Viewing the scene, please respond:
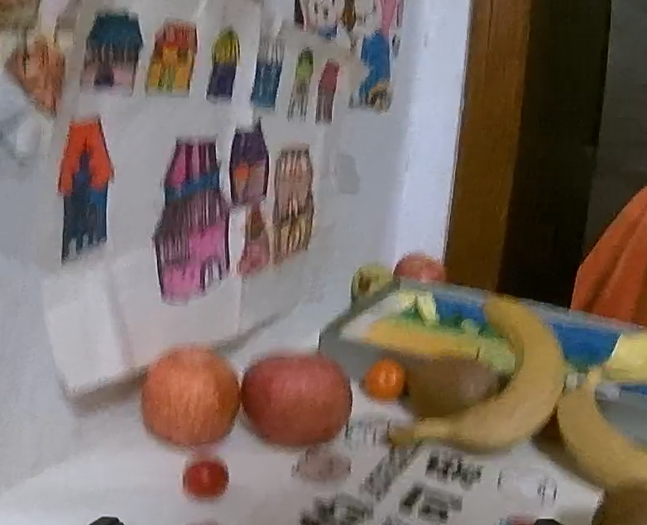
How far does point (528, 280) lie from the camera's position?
3.188 feet

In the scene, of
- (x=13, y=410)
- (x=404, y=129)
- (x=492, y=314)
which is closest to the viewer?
(x=13, y=410)

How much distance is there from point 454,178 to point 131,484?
0.59 m

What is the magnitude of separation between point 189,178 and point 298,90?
16.1cm

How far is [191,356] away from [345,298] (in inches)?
13.70

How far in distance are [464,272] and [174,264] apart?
0.49 metres

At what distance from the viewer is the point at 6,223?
28.1 centimetres

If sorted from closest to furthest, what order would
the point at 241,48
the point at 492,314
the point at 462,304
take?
the point at 241,48 < the point at 492,314 < the point at 462,304

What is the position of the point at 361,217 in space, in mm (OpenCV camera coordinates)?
(43, -52, 699)

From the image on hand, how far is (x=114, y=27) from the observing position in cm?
31.8

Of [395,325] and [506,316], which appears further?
[395,325]

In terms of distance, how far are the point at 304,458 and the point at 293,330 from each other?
223mm

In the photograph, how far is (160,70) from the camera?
359 mm

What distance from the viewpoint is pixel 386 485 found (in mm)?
340

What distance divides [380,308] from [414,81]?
326 millimetres

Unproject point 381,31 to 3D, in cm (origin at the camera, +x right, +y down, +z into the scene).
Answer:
(6.3, -26.2, 65.3)

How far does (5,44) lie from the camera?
25.9 cm

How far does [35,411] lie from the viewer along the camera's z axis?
0.31m

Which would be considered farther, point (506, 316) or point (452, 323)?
point (452, 323)

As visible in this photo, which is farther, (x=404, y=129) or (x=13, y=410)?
(x=404, y=129)

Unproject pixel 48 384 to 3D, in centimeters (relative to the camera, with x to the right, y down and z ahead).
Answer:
(-15.6, 6.4, 31.7)

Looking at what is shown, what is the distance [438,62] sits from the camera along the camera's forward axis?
30.40 inches

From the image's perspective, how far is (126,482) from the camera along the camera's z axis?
12.32 inches
